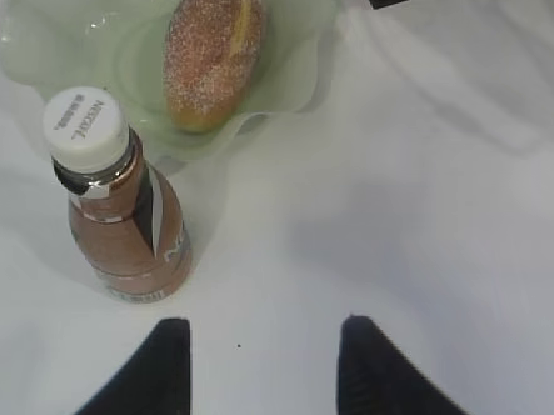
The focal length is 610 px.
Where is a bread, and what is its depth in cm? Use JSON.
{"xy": [214, 45], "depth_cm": 38.2}
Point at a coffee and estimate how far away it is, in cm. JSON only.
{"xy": [116, 201], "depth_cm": 26.6}
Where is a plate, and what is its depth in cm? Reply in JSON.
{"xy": [38, 40], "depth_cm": 40.6}
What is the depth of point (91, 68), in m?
0.441
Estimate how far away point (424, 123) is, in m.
0.425
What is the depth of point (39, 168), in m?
0.411
